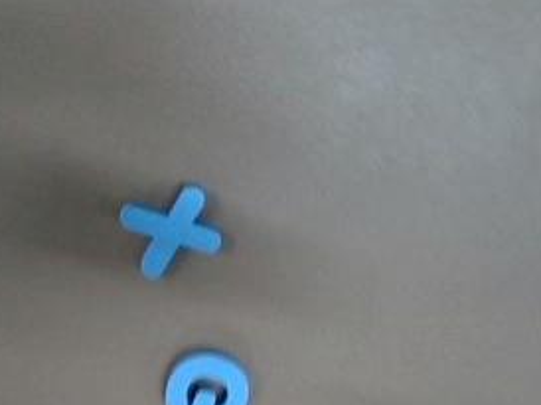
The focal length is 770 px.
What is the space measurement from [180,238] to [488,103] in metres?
0.122

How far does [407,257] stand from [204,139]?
89 mm

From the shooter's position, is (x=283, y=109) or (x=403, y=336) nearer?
(x=283, y=109)

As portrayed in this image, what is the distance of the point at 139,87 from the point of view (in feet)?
0.896

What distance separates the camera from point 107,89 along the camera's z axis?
0.893 ft

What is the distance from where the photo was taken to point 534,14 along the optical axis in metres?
0.278

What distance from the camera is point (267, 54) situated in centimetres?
27.4

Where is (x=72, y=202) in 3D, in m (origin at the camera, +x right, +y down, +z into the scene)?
(-0.074, 0.000, 0.280)

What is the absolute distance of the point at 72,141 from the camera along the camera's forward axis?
275 millimetres

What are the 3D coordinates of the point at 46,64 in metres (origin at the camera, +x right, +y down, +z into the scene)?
(-0.080, -0.050, 0.269)

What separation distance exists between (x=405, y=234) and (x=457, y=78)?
6.0 cm

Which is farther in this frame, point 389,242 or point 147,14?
point 389,242

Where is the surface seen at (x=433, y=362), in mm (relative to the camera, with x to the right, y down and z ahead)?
(63, 62, 304)

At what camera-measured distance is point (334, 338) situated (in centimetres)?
29.9

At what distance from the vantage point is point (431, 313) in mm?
299

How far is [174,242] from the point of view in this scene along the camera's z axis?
279 millimetres

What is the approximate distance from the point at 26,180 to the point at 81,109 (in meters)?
0.034

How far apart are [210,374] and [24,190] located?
99 mm

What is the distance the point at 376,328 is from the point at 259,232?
60mm

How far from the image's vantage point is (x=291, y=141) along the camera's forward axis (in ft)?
0.922

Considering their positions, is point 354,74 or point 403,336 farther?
point 403,336
